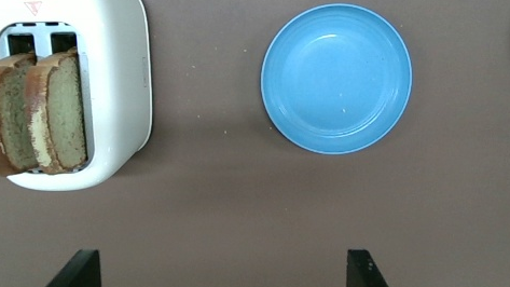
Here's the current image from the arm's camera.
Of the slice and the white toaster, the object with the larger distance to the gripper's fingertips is the white toaster.
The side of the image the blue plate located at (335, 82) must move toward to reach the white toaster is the left.
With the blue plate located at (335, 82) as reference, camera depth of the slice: closer.
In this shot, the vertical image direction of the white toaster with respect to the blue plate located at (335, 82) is up.
